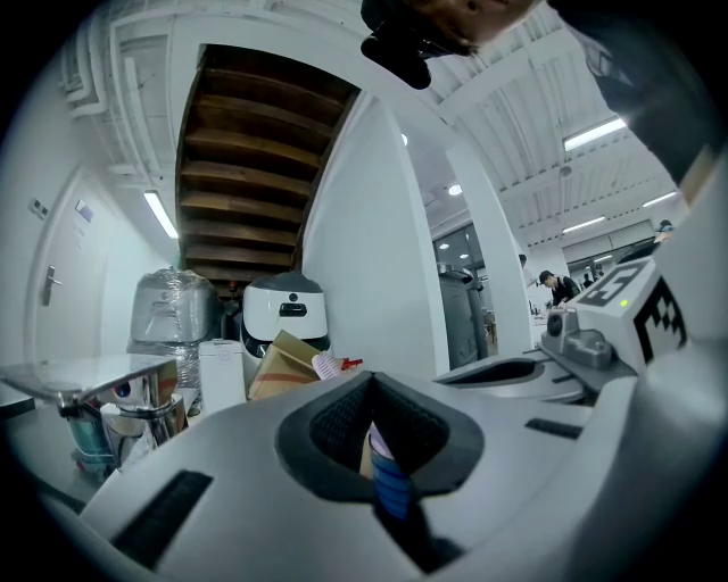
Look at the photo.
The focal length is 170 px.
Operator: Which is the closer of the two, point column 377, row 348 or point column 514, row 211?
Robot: point column 377, row 348
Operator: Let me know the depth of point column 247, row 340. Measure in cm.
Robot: 81.7
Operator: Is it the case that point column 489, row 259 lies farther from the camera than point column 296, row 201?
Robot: no
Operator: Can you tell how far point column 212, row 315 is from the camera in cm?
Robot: 86.5
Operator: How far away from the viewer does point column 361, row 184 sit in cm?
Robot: 103.6
